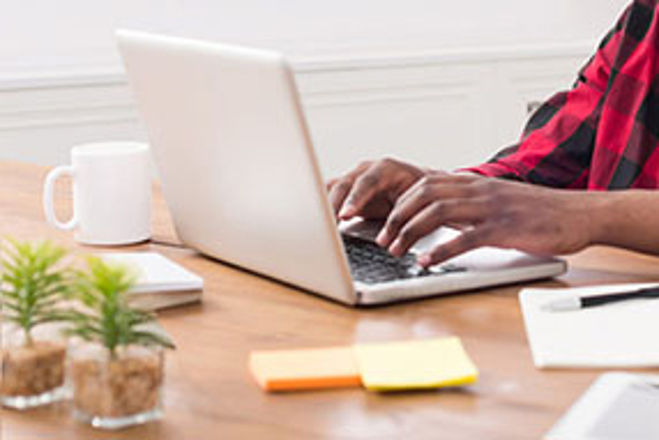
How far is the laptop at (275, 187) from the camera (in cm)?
212.9
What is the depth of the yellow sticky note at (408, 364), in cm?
187.9
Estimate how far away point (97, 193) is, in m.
2.33
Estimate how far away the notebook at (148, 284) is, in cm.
209.0
